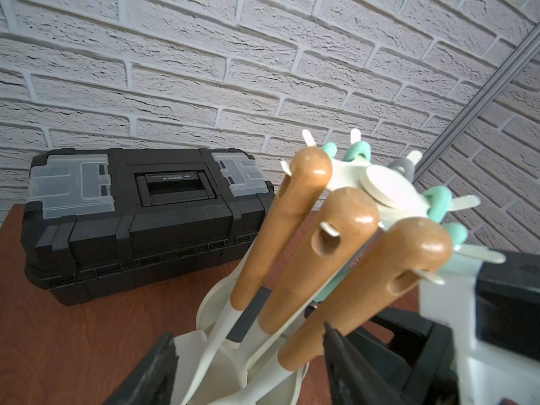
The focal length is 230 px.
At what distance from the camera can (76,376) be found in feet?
1.009

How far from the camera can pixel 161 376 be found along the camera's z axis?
0.070 meters

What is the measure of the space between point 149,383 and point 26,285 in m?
0.495

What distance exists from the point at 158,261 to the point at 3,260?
0.291 meters

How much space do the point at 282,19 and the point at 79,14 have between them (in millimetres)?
325

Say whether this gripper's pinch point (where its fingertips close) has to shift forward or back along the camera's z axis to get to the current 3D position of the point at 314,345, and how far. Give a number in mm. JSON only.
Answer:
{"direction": "forward", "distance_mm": 24}

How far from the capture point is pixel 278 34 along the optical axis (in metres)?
0.434

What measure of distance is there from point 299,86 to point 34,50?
18.45 inches

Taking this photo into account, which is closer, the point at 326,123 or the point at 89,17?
the point at 89,17

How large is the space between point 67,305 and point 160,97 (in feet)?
1.274

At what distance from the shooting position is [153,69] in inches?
15.82

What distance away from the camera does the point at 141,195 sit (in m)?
0.348

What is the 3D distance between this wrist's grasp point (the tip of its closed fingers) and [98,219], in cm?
31.0

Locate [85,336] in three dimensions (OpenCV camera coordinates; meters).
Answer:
(-0.301, 0.204, 0.341)

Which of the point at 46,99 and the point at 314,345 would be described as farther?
the point at 46,99

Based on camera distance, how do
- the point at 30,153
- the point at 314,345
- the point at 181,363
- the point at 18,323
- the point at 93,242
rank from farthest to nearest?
the point at 30,153 → the point at 18,323 → the point at 93,242 → the point at 181,363 → the point at 314,345

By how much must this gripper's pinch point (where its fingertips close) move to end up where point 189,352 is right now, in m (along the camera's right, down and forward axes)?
(-0.071, 0.084, 0.118)

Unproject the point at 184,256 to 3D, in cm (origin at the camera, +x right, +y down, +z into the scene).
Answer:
(-15.5, 9.1, 39.3)

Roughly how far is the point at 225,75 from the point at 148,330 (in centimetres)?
46.8

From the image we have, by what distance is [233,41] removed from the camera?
41.6cm

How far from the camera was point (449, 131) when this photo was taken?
2.479 feet

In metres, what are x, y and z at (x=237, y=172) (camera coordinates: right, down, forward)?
(-0.069, -0.056, 0.467)

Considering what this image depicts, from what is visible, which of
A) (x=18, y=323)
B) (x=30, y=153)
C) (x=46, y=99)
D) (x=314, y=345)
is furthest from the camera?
(x=30, y=153)

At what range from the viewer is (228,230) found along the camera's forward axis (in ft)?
1.382

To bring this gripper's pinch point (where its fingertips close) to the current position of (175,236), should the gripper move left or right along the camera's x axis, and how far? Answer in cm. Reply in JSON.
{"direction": "left", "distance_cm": 14.9}

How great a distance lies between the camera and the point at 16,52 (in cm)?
32.6

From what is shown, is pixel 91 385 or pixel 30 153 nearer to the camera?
pixel 91 385
